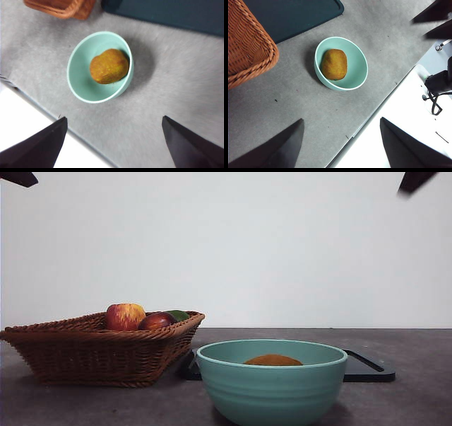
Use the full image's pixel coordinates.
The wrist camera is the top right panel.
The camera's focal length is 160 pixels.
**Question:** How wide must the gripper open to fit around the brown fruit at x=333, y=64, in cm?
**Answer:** Looks like 5.5 centimeters.

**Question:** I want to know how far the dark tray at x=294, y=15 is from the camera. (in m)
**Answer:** 0.371 meters, roughly.

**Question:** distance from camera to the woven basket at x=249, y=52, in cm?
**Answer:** It's 28.4 centimeters away.

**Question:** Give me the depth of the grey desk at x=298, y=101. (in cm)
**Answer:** 31.1 centimeters or so.

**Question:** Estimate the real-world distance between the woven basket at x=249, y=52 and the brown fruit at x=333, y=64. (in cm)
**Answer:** Roughly 15.4 centimeters in a straight line.

